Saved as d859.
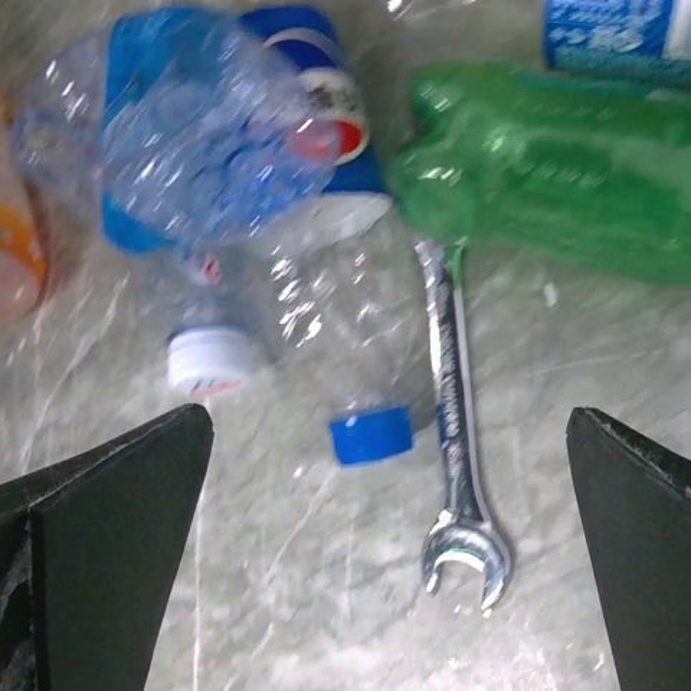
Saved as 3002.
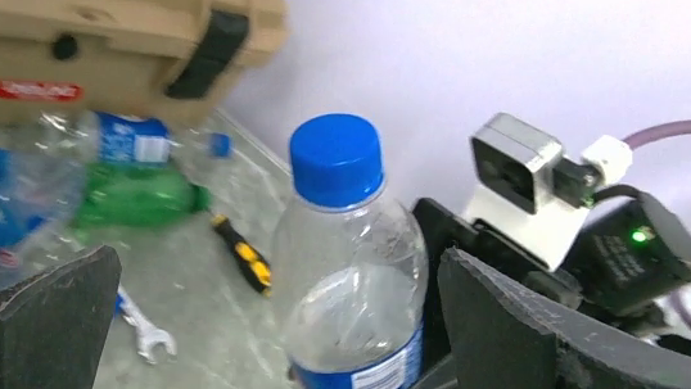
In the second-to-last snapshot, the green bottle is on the right.
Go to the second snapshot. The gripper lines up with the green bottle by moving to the left.
